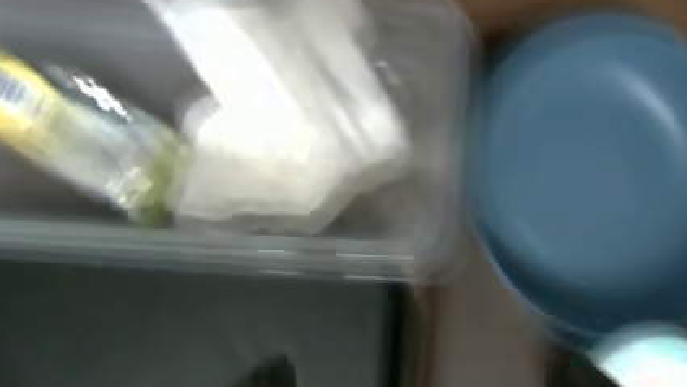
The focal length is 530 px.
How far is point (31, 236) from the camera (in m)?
0.307
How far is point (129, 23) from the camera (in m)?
0.317
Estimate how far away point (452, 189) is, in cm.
34.7
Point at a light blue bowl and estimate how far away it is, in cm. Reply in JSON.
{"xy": [611, 150], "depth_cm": 37.5}
